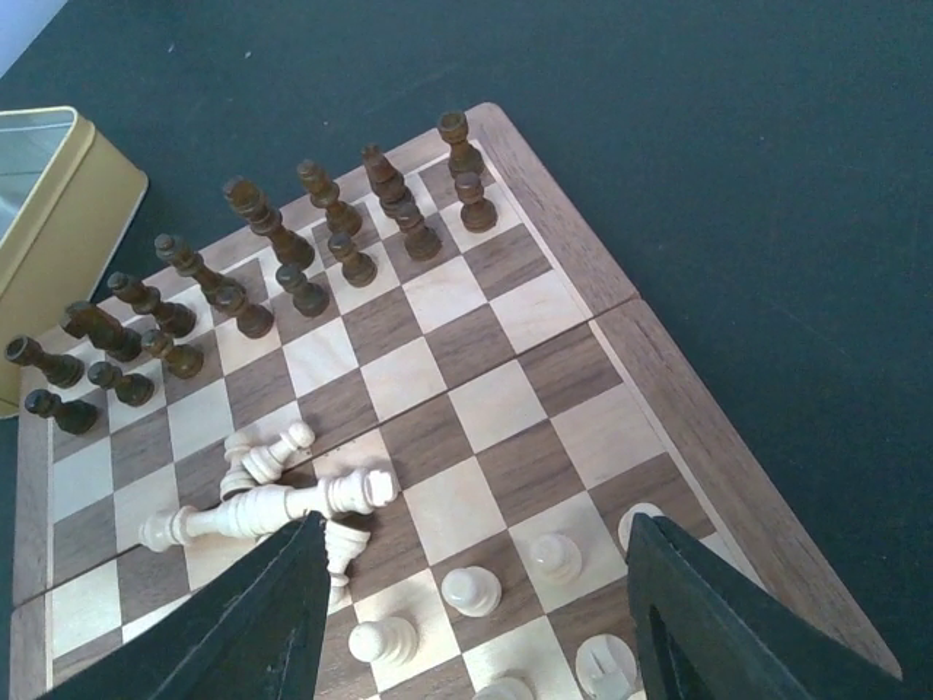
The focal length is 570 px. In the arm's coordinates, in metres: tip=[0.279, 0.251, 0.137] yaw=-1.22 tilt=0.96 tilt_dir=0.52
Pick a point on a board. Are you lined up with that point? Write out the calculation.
Board: at (503, 371)
Where the gripper would land if lowered vertically: (551, 601)
Error right in the image ≈ -0.012 m
Error up in the image ≈ 0.084 m
Image right, in the arm's axes = (cos(yaw), sin(yaw)) = (cos(-1.22), sin(-1.22)) = (0.344, -0.939)
Image up, in the arm's axes = (-sin(yaw), cos(yaw)) = (0.939, 0.344)
Move = error right * image right + error up * image up = -0.012 * (0.344, -0.939) + 0.084 * (0.939, 0.344) = (0.075, 0.040) m
New position = tip + move = (0.279, 0.251) + (0.075, 0.040) = (0.354, 0.291) m
Length of the move = sqrt(0.075^2 + 0.040^2) = 0.085 m
Lined up (within 0.02 m)? 0.085 >= 0.02, so no
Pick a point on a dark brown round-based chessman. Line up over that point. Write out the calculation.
Dark brown round-based chessman: at (63, 371)
Where the gripper would land if lowered vertically: (551, 601)
Error right in the image ≈ -0.229 m
Error up in the image ≈ 0.106 m
Image right, in the arm's axes = (cos(yaw), sin(yaw)) = (cos(-1.22), sin(-1.22)) = (0.344, -0.939)
Image up, in the arm's axes = (-sin(yaw), cos(yaw)) = (0.939, 0.344)
Move = error right * image right + error up * image up = -0.229 * (0.344, -0.939) + 0.106 * (0.939, 0.344) = (0.021, 0.251) m
New position = tip + move = (0.279, 0.251) + (0.021, 0.251) = (0.300, 0.502) m
Length of the move = sqrt(0.021^2 + 0.251^2) = 0.252 m
Lined up already (within 0.02 m)? 0.252 >= 0.02, so no
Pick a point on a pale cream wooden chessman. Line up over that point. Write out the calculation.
Pale cream wooden chessman: at (254, 514)
Where the gripper would land if lowered vertically: (551, 601)
Error right in the image ≈ -0.103 m
Error up in the image ≈ 0.030 m
Image right, in the arm's axes = (cos(yaw), sin(yaw)) = (cos(-1.22), sin(-1.22)) = (0.344, -0.939)
Image up, in the arm's axes = (-sin(yaw), cos(yaw)) = (0.939, 0.344)
Move = error right * image right + error up * image up = -0.103 * (0.344, -0.939) + 0.030 * (0.939, 0.344) = (-0.007, 0.107) m
New position = tip + move = (0.279, 0.251) + (-0.007, 0.107) = (0.272, 0.358) m
Length of the move = sqrt((-0.007)^2 + 0.107^2) = 0.107 m
Lined up already (within 0.02 m)? 0.107 >= 0.02, so no
